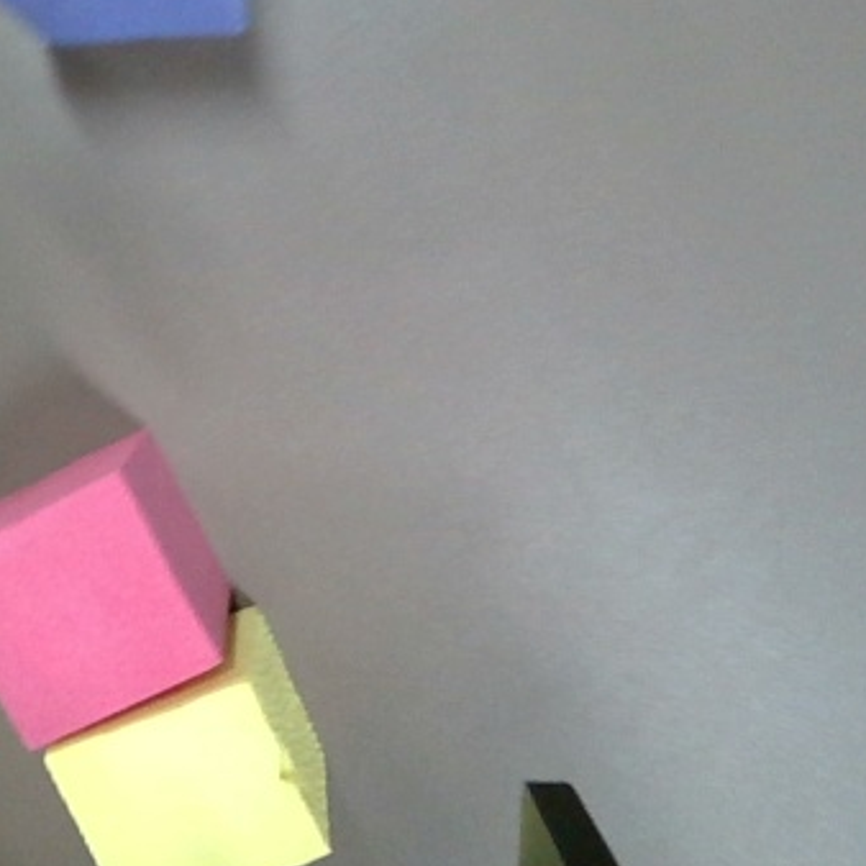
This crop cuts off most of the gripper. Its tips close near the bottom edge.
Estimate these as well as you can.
### Looking at this frame, should the TCP go left to align with the pink block at pixel (83, 588)?
yes

### The yellow block at pixel (196, 798), left or right of the fingertips, and how much?
0.017 m left

### Along the approach axis only, how far from the fingertips to the pink block at pixel (83, 588)?
approx. 0.099 m

### Where is the pink block at pixel (83, 588) vertically relative to where my hand is pointing, in the wrist camera image?
0.019 m up

### distance from camera to the yellow block at pixel (196, 798)?
approx. 0.275 m

